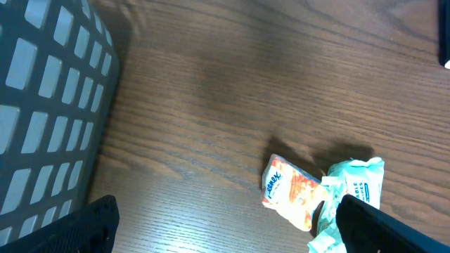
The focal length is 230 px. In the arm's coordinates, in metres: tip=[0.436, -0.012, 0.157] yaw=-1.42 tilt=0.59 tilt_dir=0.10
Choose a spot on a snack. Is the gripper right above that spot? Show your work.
Snack: at (296, 193)
Spot straight below the gripper: (220, 176)
Error right in the image ≈ 0.072 m
Error up in the image ≈ -0.013 m
Image right, in the arm's axes = (cos(yaw), sin(yaw)) = (cos(-1.42), sin(-1.42)) = (0.150, -0.989)
Image up, in the arm's axes = (-sin(yaw), cos(yaw)) = (0.989, 0.150)
Move = error right × image right + error up × image up = 0.072 × (0.150, -0.989) + (-0.013) × (0.989, 0.150) = (-0.002, -0.073) m
Target = tip + move = (0.436, -0.012) + (-0.002, -0.073) = (0.434, -0.085) m
Distance to move = √((-0.002)² + (-0.073)²) = 0.073 m
Lined up (within 0.02 m)? 0.073 ≥ 0.02, so no
